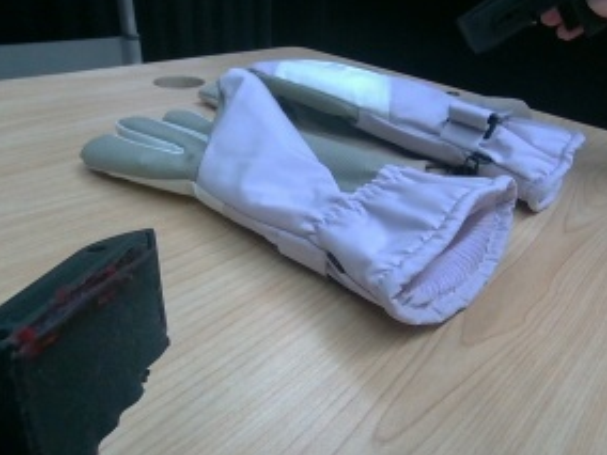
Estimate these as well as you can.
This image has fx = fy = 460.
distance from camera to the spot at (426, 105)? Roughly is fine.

Around 0.30 m

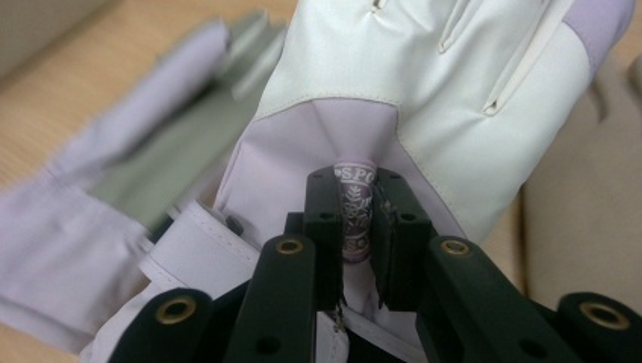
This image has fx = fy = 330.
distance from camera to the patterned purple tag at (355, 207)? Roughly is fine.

Around 0.10 m

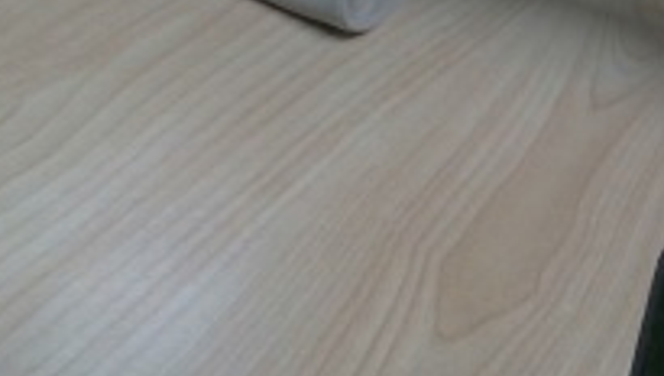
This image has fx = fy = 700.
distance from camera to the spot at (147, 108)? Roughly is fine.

Around 0.20 m

